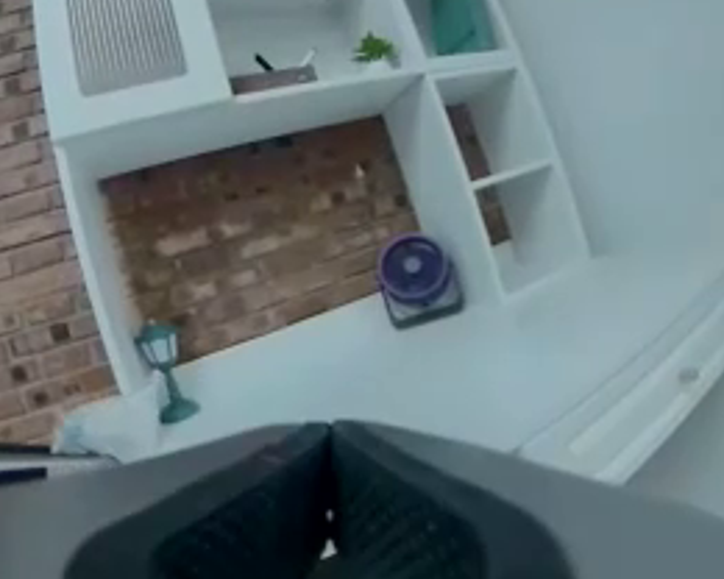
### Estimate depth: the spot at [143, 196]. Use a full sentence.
The estimated depth of the spot at [143, 196] from the camera is 83.9 centimetres.

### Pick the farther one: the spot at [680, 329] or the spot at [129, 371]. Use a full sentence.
Of the spot at [680, 329] and the spot at [129, 371], the camera is farther from the spot at [129, 371].

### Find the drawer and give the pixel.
[666, 385]

